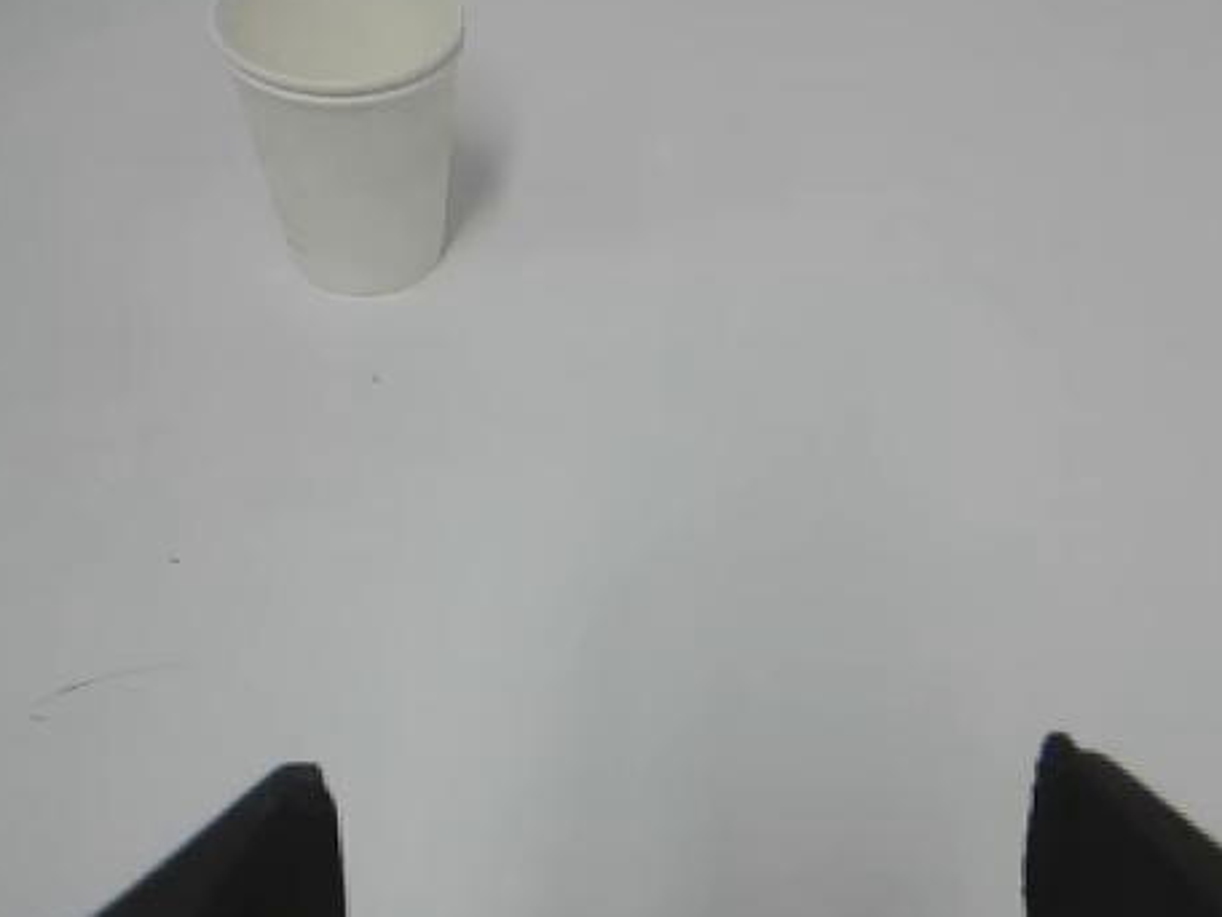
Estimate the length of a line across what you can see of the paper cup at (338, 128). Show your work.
Actual size ≈ 6.0 cm
Edge pixels: (250, 128), (451, 128)
Size in pixels = 451 - 250 = 201 px
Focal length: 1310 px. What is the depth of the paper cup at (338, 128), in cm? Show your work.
Distance = focal length * actual size / size in pixels = 1310 * 6.0 / 201 = 39.1 cm
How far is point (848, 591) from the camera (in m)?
0.393
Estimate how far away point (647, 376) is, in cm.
43.8
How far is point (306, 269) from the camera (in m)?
0.445
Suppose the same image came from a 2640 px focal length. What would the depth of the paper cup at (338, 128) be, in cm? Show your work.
Distance = focal length * actual size / size in pixels = 2640 * 6.0 / 201 = 78.8 cm
